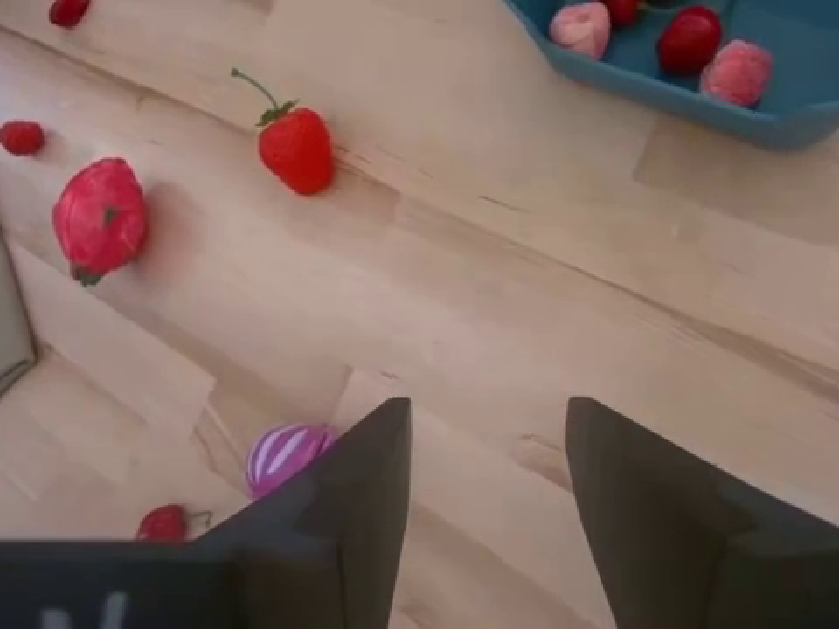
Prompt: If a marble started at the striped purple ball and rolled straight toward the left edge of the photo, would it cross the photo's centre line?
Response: no

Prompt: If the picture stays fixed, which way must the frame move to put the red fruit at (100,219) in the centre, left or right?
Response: left

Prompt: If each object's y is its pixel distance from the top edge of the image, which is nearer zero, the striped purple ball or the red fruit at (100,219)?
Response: the red fruit

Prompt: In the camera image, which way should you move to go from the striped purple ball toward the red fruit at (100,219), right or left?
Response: left

